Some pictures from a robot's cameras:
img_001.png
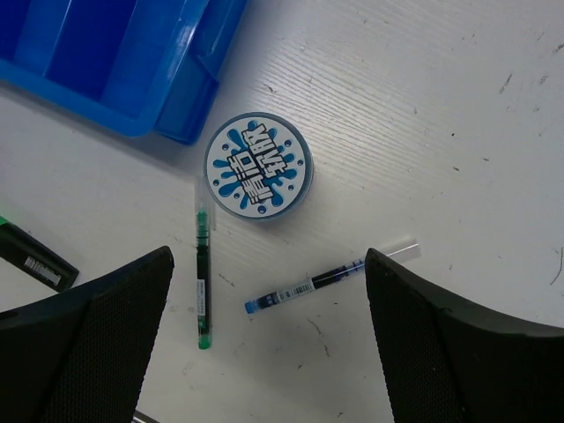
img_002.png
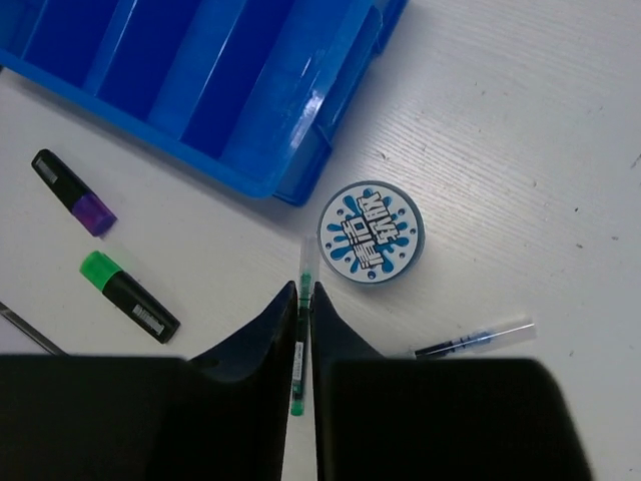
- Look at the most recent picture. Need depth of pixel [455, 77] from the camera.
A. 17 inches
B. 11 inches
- B.
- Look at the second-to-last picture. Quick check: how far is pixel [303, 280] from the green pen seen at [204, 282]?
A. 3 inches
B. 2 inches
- A.
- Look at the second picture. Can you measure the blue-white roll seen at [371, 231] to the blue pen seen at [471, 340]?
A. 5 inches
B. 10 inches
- A.
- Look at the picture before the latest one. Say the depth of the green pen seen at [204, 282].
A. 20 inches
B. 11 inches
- B.
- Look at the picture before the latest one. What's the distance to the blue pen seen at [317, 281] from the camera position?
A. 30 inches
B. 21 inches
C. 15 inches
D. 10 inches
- D.
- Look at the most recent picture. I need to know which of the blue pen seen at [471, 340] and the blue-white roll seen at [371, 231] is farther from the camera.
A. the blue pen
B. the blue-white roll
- A.
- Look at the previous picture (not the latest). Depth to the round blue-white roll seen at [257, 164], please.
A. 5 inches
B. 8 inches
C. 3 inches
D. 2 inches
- B.
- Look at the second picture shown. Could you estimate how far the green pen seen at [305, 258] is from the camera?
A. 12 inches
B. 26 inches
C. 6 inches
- A.
